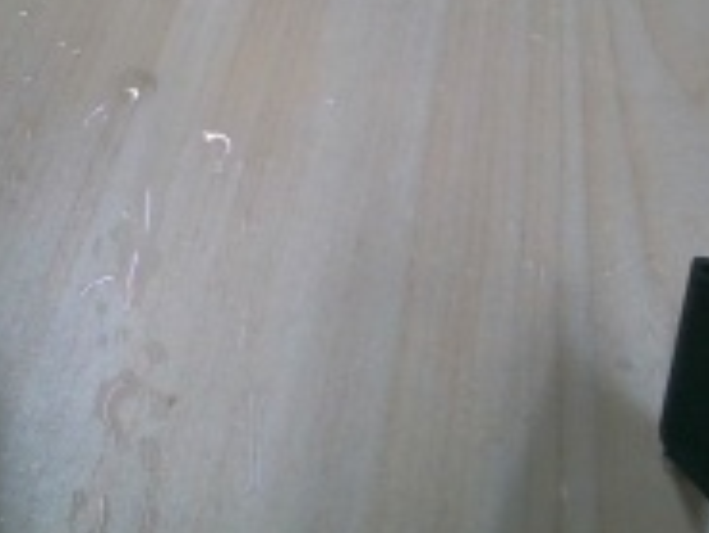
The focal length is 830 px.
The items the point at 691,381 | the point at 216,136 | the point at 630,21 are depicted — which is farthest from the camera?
the point at 630,21

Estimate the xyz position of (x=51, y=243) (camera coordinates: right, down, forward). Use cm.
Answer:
(-4.0, -0.3, 10.6)

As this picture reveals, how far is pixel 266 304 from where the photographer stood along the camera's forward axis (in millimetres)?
107

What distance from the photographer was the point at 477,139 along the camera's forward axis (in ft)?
0.406

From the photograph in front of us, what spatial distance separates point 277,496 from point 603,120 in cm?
7.3

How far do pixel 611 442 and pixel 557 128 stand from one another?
46 mm

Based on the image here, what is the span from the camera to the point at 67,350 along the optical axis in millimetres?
100

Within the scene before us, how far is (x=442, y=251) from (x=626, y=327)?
25 millimetres

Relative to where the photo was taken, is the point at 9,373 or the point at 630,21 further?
the point at 630,21

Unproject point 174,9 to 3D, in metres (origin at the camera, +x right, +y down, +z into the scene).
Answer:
(-0.028, -0.040, 0.127)

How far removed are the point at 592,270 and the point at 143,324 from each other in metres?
0.060

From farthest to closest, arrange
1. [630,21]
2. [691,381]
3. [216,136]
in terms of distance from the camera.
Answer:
[630,21]
[216,136]
[691,381]

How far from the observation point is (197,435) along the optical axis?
0.098 m

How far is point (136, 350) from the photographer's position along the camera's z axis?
102mm

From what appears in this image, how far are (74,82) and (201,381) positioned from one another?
0.050 meters

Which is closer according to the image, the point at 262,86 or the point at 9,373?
the point at 9,373

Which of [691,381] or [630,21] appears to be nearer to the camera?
[691,381]

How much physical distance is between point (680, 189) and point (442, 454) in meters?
0.053

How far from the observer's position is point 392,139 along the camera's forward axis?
12.2 centimetres

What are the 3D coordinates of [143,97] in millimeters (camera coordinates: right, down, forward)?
(-31, -25, 118)

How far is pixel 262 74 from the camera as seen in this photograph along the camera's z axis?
123 mm

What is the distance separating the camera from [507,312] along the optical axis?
112mm

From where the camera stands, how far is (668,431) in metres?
0.106
